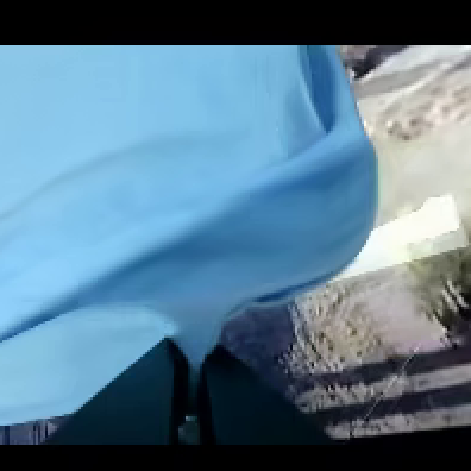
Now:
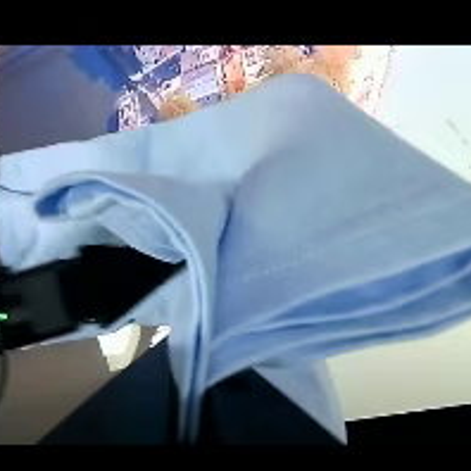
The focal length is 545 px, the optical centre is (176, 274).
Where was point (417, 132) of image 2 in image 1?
out of view
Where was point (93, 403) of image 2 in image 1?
on the gripper
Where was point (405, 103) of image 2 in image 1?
out of view
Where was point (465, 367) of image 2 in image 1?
out of view
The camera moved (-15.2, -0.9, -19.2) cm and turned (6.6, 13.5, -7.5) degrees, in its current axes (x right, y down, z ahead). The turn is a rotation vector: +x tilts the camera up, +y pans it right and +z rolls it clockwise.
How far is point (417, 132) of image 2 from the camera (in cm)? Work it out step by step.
Same point in image 1: out of view, so can't triangulate
Depth ≈ 42.5 cm
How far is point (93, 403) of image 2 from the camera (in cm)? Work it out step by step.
Same point in image 1: it moves with the camera, so can't triangulate
Depth ≈ 14.1 cm
